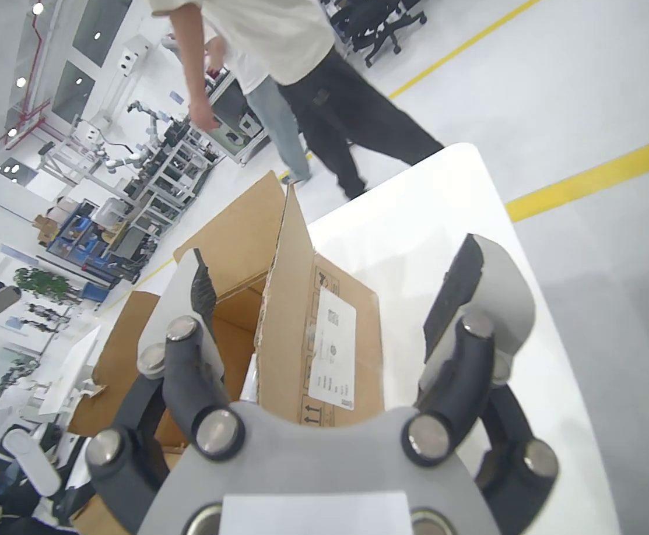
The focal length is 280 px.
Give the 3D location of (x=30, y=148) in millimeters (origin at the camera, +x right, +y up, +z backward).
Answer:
(-5467, 2170, -4702)

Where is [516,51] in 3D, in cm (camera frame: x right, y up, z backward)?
(97.1, 108.5, -124.4)

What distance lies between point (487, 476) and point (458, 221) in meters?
0.393

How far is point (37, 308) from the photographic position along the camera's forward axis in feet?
14.763

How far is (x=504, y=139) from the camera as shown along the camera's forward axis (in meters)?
1.069

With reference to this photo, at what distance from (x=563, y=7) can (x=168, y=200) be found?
4.928 metres

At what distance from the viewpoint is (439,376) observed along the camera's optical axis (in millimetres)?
74

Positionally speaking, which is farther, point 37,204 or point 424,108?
point 37,204

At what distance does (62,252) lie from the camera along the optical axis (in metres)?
4.291

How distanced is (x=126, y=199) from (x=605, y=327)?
5.454 metres

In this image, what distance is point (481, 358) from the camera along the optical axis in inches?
2.84

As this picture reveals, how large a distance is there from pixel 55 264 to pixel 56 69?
10.983ft

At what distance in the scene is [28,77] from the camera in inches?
161.32

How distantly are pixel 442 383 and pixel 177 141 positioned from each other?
16.397ft

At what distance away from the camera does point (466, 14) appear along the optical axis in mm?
1696

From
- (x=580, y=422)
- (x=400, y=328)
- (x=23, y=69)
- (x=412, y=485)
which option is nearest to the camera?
(x=412, y=485)

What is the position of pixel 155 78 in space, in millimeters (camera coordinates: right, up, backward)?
(-2870, 3149, -4329)

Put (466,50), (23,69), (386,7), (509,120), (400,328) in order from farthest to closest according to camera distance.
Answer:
(23,69), (386,7), (466,50), (509,120), (400,328)

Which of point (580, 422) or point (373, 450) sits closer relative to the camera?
point (373, 450)

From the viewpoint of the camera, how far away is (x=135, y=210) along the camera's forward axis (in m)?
4.294

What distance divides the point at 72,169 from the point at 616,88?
6.465 metres

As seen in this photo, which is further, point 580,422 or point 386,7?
point 386,7

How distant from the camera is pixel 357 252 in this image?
0.521m
